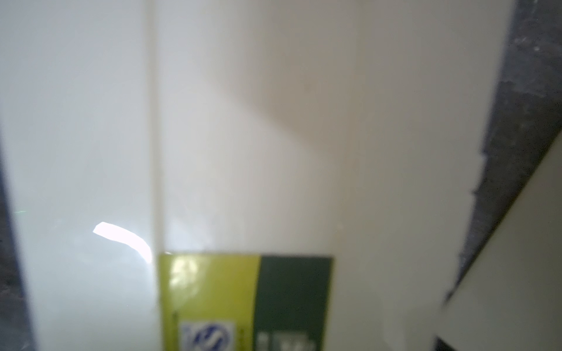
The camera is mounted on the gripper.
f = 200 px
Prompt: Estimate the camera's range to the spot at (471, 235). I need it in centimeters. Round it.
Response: Maybe 13cm.

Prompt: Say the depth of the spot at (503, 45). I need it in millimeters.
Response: 114mm or so.

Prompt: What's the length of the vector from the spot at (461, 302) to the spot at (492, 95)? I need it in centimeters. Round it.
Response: ~13cm

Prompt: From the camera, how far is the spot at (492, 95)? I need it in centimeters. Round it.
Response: The spot at (492, 95) sits about 12cm away.

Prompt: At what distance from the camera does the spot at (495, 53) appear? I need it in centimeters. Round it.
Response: That's 11cm.

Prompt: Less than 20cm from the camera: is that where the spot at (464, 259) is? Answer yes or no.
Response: Yes

